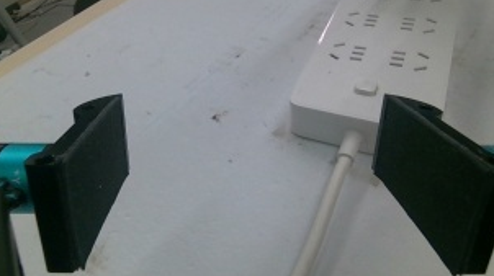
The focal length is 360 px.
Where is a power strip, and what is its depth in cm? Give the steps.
Pixel: (383, 51)
Edges: (319, 40), (449, 61)
Size in the image = √((449 - 319)² + (61 - 40)²) = 132 px
Real size ≈ 8.4 cm
Depth = focal length · real size / size in the image = 360 · 8.4 / 132 = 22.9 cm
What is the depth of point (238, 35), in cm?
34.2
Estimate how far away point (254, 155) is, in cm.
23.3
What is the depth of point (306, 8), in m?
0.352
